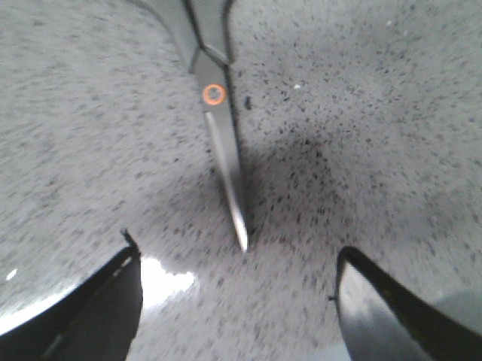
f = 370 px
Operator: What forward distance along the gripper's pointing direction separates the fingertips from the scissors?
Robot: 11.0 cm
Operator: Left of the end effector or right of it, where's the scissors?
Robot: left
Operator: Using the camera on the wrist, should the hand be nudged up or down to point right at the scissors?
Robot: up
